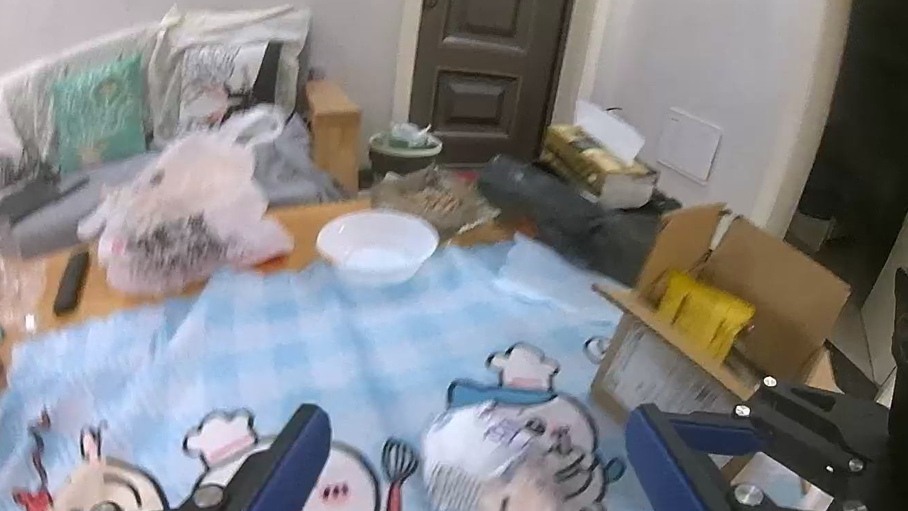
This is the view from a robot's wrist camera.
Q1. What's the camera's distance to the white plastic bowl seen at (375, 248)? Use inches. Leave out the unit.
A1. 20.5

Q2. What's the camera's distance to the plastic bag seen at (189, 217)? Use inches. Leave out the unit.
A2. 13.6

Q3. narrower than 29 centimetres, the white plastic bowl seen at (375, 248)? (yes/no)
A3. Yes.

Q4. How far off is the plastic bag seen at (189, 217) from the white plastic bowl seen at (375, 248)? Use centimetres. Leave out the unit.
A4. 23.8

